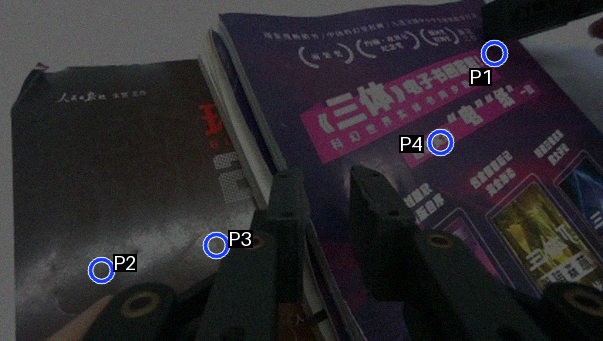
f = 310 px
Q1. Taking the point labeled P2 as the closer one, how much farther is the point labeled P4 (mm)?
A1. 28mm

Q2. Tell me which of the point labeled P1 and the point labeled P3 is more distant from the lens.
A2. the point labeled P1

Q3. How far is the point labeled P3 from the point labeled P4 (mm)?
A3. 97mm

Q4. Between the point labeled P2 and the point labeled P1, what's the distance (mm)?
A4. 222mm

